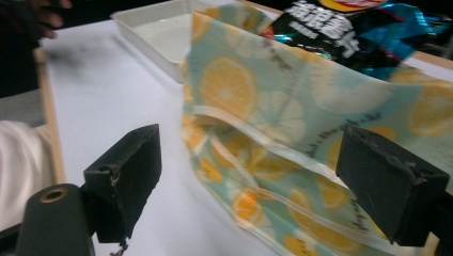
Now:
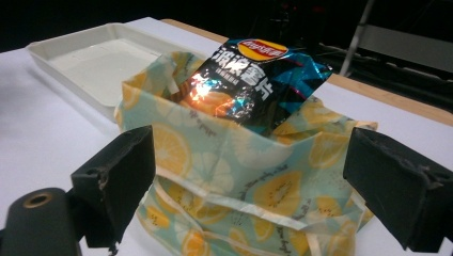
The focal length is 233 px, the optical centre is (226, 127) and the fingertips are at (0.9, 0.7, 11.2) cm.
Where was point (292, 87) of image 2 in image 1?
[383, 49]
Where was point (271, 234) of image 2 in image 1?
[343, 204]
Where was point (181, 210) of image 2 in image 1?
[236, 164]
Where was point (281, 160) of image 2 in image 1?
[375, 104]
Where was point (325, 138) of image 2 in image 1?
[438, 92]
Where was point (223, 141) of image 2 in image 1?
[299, 77]
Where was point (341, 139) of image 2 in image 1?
out of view
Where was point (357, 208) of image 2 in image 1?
out of view
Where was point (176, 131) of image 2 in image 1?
[244, 66]
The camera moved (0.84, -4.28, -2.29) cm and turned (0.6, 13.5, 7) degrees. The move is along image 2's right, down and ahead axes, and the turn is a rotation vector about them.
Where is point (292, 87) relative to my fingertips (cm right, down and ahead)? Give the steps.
In image 1: (383, 49)
Lens distortion: small
With the camera's turn undone = (383, 49) rotated by (-0.6, -13.5, -7) degrees = (304, 47)
Disparity in y = 47 − 87 = -40 px
Pixels from centre = 47 − 127 = -80 px
Depth = (focal length × move down − pixels from centre × move ahead) ÷ disparity = (233 × (-4.28) − (-80) × (-2.29)) ÷ (-40) = (-997.24 − 183.2) ÷ (-40) = -1180.44 ÷ (-40) = 29.5 cm
Right of the camera = (x − centre x) × depth ÷ focal length = (292 − 226) × 29.5 ÷ 233 = 8.4 cm
Down from the camera = (y − centre y) × depth ÷ focal length = (87 − 127) × 29.5 ÷ 233 = -5.1 cm
From the fingertips = (right, down, depth) − fingertips = (8.4, -5.1, 29.5) − (0.9, 0.7, 11.2) = (7.5, -5.8, 18.3) cm
Between the fingers? no
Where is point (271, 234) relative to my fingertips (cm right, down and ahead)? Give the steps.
In image 1: (343, 204)
Lens distortion: small
With the camera's turn undone = (343, 204) rotated by (-0.6, -13.5, -7) degrees = (289, 190)
Disparity in y = 190 − 234 = -44 px
Pixels from centre = 190 − 127 = 63 px
Depth = (focal length × move down − pixels from centre × move ahead) ÷ disparity = (233 × (-4.28) − 63 × (-2.29)) ÷ (-44) = (-997.24 − (-144.27)) ÷ (-44) = -852.97 ÷ (-44) = 19.4 cm
Right of the camera = (x − centre x) × depth ÷ focal length = (271 − 226) × 19.4 ÷ 233 = 3.7 cm
Down from the camera = (y − centre y) × depth ÷ focal length = (234 − 127) × 19.4 ÷ 233 = 8.9 cm
From the fingertips = (right, down, depth) − fingertips = (3.7, 8.9, 19.4) − (0.9, 0.7, 11.2) = (2.8, 8.2, 8.2) cm
Between the fingers? no
